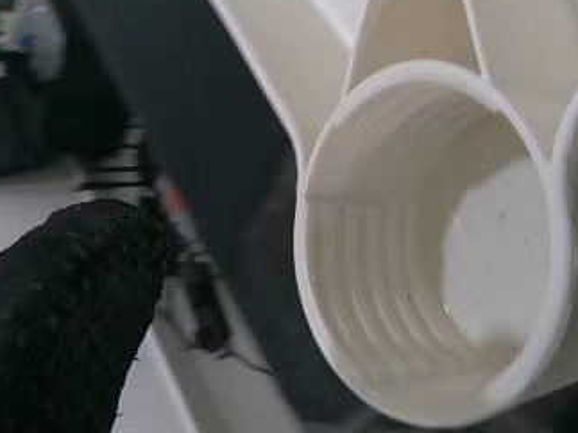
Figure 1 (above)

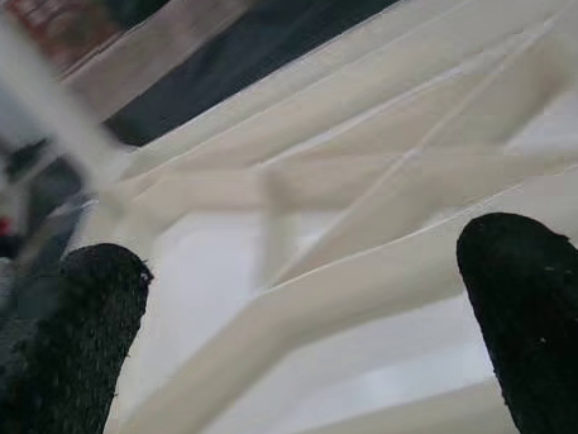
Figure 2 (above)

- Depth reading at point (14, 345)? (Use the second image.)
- The z-distance from the camera to point (14, 345) is 2.5 inches.
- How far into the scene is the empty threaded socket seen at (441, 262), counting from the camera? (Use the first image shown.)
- The camera is separated from the empty threaded socket seen at (441, 262) by 5.4 inches.
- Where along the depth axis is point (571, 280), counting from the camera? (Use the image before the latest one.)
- Looking through the camera, point (571, 280) is about 3.7 inches away.
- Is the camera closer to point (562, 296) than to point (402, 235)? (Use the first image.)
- yes
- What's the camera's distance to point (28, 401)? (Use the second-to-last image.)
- The z-distance from the camera to point (28, 401) is 2.7 inches.
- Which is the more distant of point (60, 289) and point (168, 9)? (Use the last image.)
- Of point (60, 289) and point (168, 9), the more distant from the viewpoint is point (168, 9).
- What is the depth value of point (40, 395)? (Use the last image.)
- The distance from the camera to point (40, 395) is 2.5 inches.
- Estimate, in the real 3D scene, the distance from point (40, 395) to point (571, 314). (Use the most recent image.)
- Going straight from point (40, 395) to point (571, 314) covers 2.8 inches.
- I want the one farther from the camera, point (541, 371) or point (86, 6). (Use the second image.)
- Of point (541, 371) and point (86, 6), the camera is farther from point (86, 6).
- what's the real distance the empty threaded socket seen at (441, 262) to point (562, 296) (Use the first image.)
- The empty threaded socket seen at (441, 262) and point (562, 296) are 1.7 inches apart.
